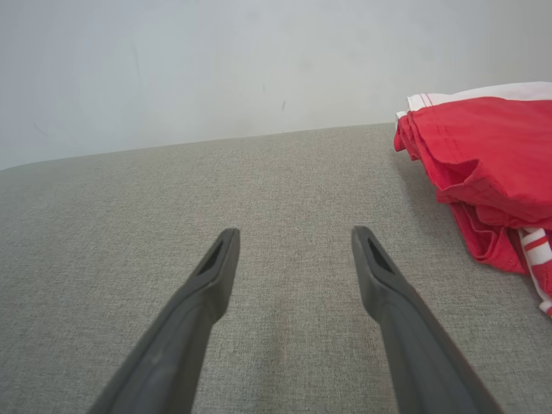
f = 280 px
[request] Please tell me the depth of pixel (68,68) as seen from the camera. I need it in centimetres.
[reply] 56.4 cm.
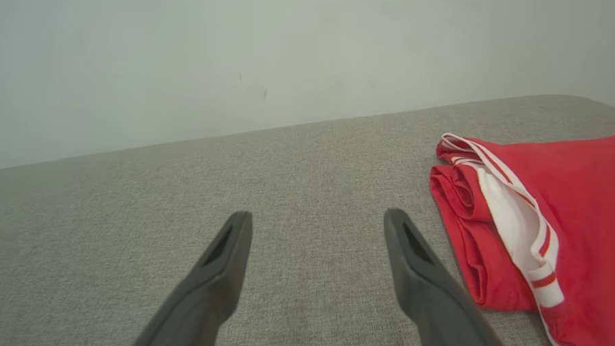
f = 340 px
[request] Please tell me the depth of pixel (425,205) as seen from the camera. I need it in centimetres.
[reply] 23.0 cm.
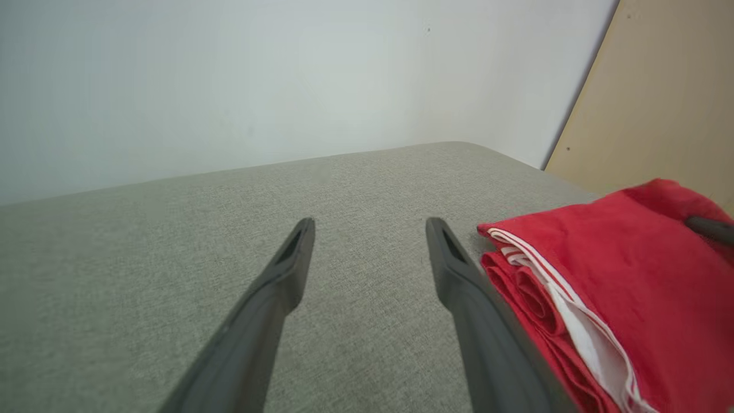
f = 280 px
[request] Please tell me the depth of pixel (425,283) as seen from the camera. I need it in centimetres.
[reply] 20.7 cm.
